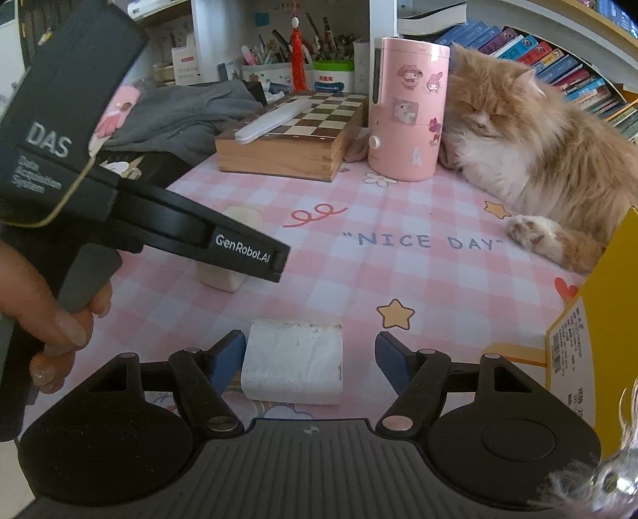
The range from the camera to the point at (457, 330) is 17.9 centimeters.
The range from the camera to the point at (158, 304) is 20.4 centimeters.
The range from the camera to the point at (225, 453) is 4.7 centimeters.
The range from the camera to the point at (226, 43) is 57.0 centimeters.
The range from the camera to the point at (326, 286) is 21.3 centimeters.
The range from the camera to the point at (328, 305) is 20.1 centimeters.
